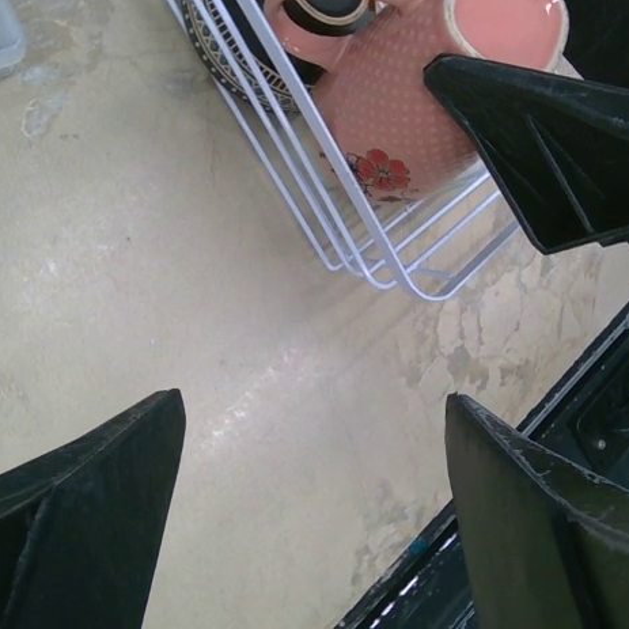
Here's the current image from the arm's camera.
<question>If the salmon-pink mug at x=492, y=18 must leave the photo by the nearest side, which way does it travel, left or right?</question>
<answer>right</answer>
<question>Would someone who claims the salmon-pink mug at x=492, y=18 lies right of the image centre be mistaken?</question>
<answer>no</answer>
